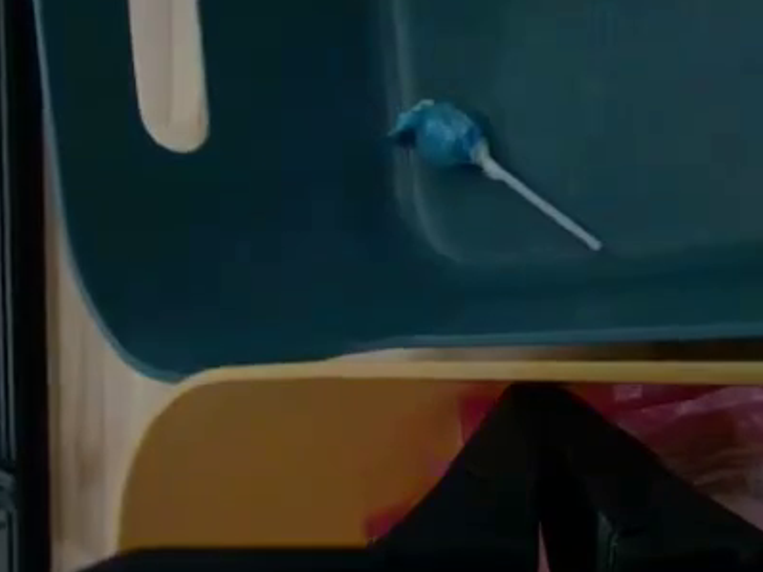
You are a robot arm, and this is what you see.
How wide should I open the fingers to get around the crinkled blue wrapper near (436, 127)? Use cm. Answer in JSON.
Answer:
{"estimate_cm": 2.2}
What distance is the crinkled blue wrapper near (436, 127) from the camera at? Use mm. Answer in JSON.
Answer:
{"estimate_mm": 227}
